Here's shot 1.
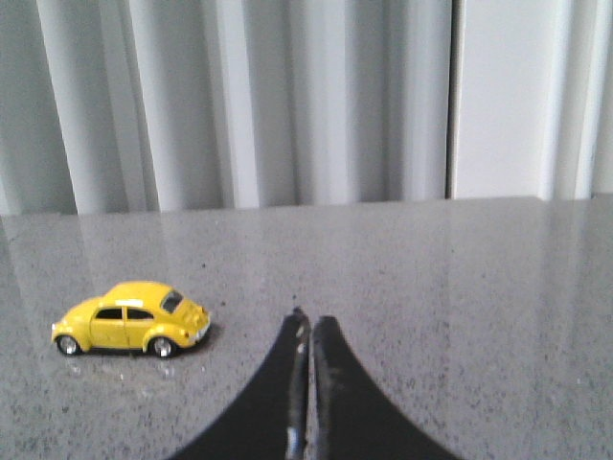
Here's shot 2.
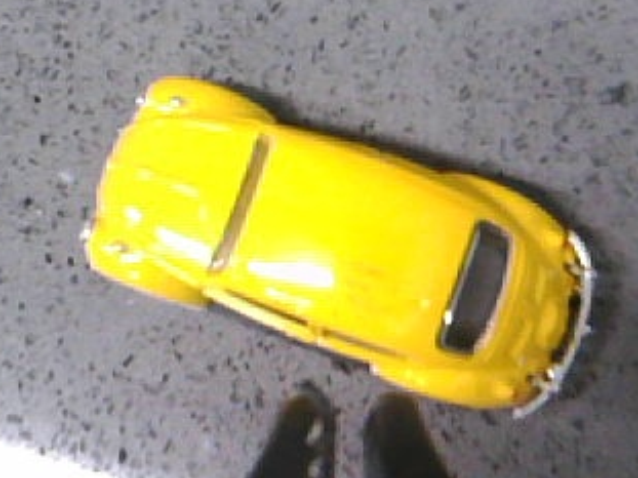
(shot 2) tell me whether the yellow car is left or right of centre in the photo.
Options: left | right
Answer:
right
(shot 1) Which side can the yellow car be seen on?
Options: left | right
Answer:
left
